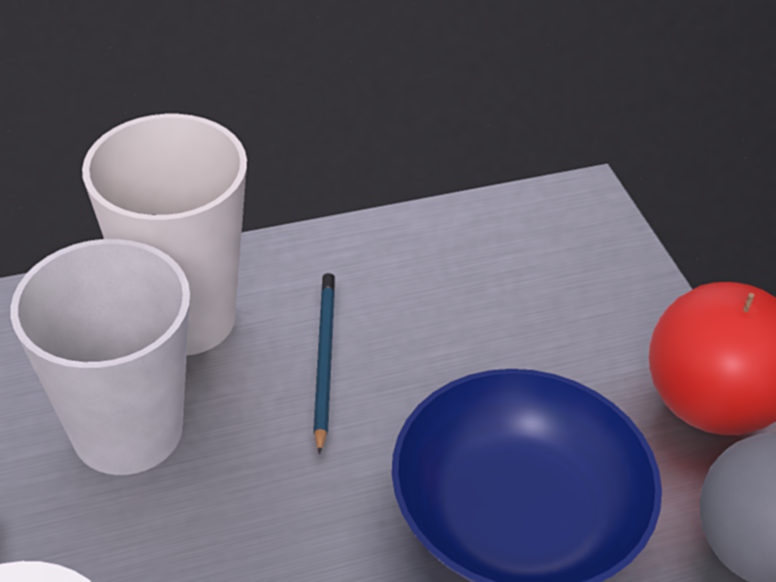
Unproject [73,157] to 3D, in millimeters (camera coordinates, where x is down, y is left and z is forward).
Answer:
(-240, 567, 2115)

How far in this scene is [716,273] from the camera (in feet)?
6.47

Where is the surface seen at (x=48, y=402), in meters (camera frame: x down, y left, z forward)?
(0.054, 0.166, 0.575)

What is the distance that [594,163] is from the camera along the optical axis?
215.8 cm

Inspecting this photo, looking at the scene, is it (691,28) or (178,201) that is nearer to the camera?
(178,201)

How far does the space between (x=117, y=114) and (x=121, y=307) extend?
1.73 metres

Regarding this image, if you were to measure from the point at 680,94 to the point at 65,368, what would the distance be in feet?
6.60

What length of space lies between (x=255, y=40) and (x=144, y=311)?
191.7 cm

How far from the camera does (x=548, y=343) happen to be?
0.61 metres

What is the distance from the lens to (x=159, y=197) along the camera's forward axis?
1.940 feet

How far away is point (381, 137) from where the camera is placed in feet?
7.17

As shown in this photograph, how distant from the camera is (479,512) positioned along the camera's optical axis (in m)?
0.54

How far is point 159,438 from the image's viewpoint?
0.54m

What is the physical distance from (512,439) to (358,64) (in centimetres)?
185.8

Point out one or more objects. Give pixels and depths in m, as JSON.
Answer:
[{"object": "bowl", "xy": [526, 479], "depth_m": 0.549}]

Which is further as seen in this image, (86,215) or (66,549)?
(86,215)

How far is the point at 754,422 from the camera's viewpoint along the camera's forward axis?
543 mm

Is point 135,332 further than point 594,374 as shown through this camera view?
No
